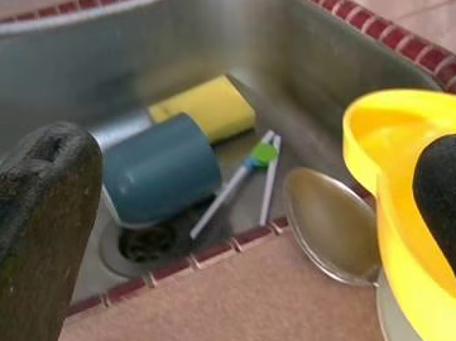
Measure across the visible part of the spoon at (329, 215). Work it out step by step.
Real size ≈ 4.4 cm
Opposite edges: (325, 175), (338, 280)
Apparent size = √((338 - 325)² + (280 - 175)²) = 106 px
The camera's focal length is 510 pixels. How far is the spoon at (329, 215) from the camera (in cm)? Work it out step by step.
Depth = focal length × real size / apparent size = 510 × 4.4 / 106 = 21.2 cm
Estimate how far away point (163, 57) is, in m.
0.520
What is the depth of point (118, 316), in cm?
20.1
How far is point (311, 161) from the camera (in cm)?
48.5
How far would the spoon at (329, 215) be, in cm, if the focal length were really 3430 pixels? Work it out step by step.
Depth = focal length × real size / apparent size = 3430 × 4.4 / 106 = 142.4 cm
